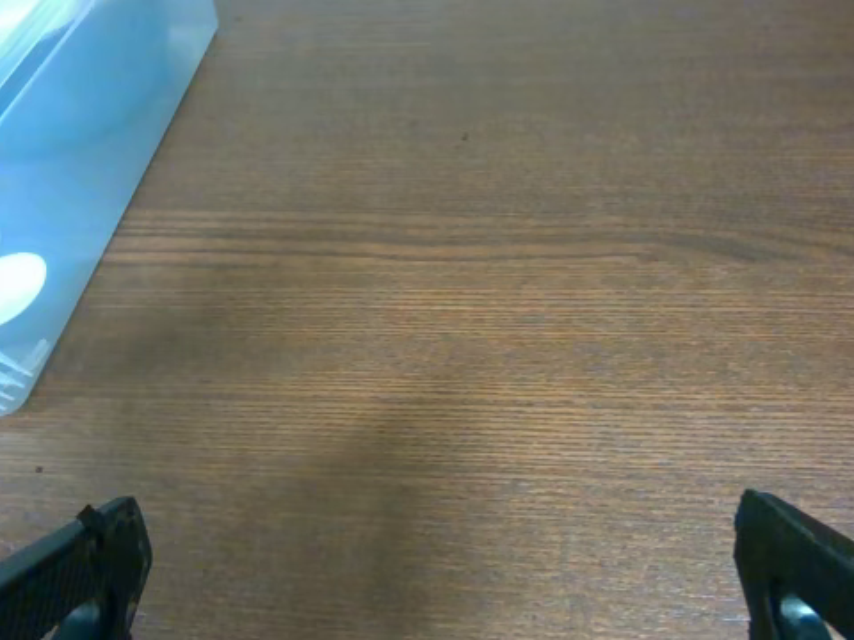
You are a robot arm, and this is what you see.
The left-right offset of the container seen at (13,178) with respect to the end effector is 157 mm to the left.
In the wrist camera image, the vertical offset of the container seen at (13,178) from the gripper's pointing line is 29 mm up.
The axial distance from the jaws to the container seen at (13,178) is 145 mm.
